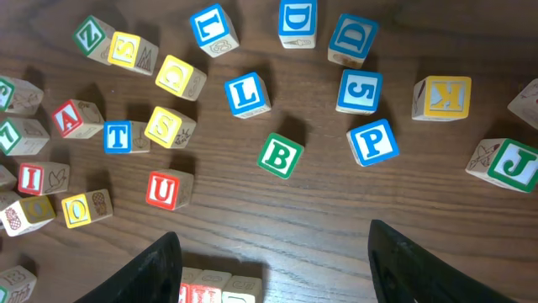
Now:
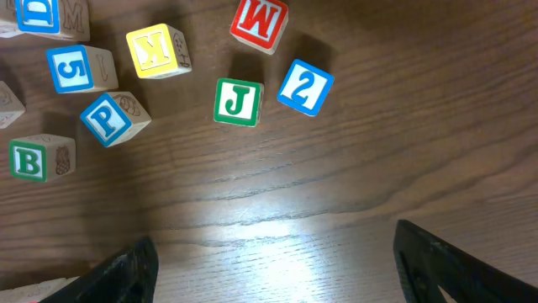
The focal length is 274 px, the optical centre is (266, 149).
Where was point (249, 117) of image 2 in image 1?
[526, 182]
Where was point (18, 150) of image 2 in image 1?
[275, 143]
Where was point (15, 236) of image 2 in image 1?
[202, 216]
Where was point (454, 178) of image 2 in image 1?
out of view
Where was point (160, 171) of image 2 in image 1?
[377, 202]
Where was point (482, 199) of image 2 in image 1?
out of view
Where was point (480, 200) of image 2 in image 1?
out of view
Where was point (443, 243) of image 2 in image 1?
on the gripper
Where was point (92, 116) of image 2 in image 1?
[362, 135]
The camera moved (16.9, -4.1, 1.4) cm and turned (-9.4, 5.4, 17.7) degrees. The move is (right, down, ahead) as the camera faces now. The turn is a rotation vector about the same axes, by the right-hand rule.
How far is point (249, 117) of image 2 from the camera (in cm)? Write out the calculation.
Same point in image 1: (526, 182)
Lens distortion: small
Corrected for the turn = (526, 182) rotated by (9.4, -5.4, -17.7) degrees = (476, 65)
Parallax in x = 476 - 249 = 227 px
Pixels from centre = 476 - 266 = 210 px
Depth = (focal length × move right - pixels from centre × move ahead) / parallax = (274 × 16.9 - 210 × 1.4) / 227 = (4630.6 - 294) / 227 = 4336.6 / 227 = 19.1 cm
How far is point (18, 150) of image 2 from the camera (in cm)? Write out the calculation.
Same point in image 1: (275, 143)
Lens distortion: small
Corrected for the turn = (275, 143) rotated by (9.4, -5.4, -17.7) degrees = (240, 100)
Parallax in x = 240 - 18 = 222 px
Pixels from centre = 240 - 266 = -26 px
Depth = (focal length × move right - pixels from centre × move ahead) / parallax = (274 × 16.9 - (-26) × 1.4) / 222 = (4630.6 - (-36.4)) / 222 = 4667 / 222 = 21.0 cm
